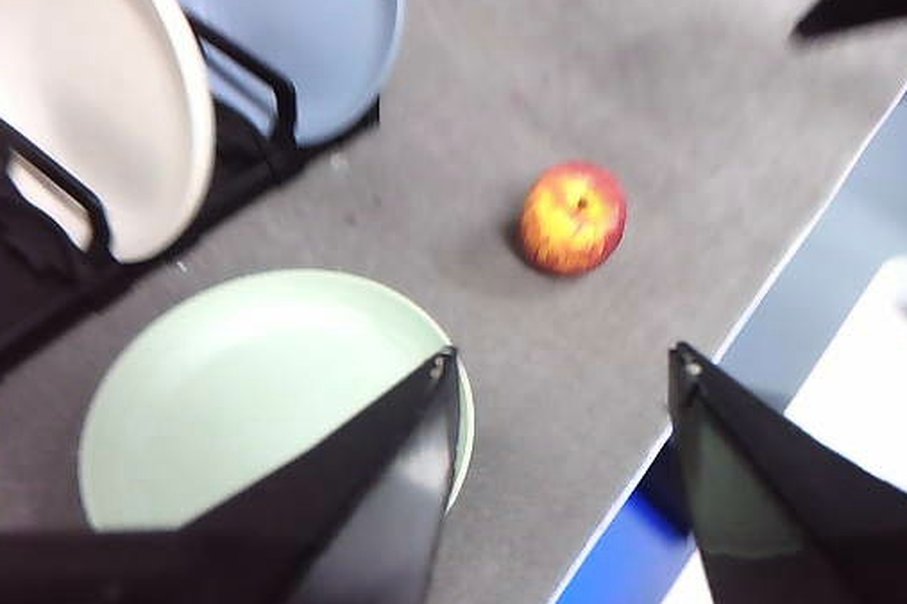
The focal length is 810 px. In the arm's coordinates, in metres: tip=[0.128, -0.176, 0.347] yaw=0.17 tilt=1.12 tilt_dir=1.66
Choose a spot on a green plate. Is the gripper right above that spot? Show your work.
Green plate: pixel (249, 395)
Spot straight below the gripper: below the picture
Gap right in the picture ≈ -0.132 m
Gap up in the picture ≈ 0.179 m
Picture right, in the arm's axes = (cos(yaw), sin(yaw)) = (cos(0.17), sin(0.17)) = (0.986, 0.169)
Picture up, in the arm's axes = (-sin(yaw), cos(yaw)) = (-0.169, 0.986)
Move = gap right * picture right + gap up * picture up = -0.132 * (0.986, 0.169) + 0.179 * (-0.169, 0.986) = (-0.160, 0.154) m
Target = tip + move = (0.128, -0.176) + (-0.160, 0.154) = (-0.032, -0.022) m
Distance to move = sqrt((-0.160)^2 + 0.154^2) = 0.222 m
Lined up (within 0.02 m)? 0.222 >= 0.02, so no
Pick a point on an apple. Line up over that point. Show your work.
Apple: pixel (571, 217)
Spot straight below the gripper: below the picture
Gap right in the picture ≈ 0.045 m
Gap up in the picture ≈ 0.288 m
Picture right, in the arm's axes = (cos(yaw), sin(yaw)) = (cos(0.17), sin(0.17)) = (0.986, 0.169)
Picture up, in the arm's axes = (-sin(yaw), cos(yaw)) = (-0.169, 0.986)
Move = gap right * picture right + gap up * picture up = 0.045 * (0.986, 0.169) + 0.288 * (-0.169, 0.986) = (-0.004, 0.292) m
Target = tip + move = (0.128, -0.176) + (-0.004, 0.292) = (0.124, 0.116) m
Distance to move = sqrt((-0.004)^2 + 0.292^2) = 0.292 m
Lined up before the move (within 0.02 m)? 0.292 >= 0.02, so no
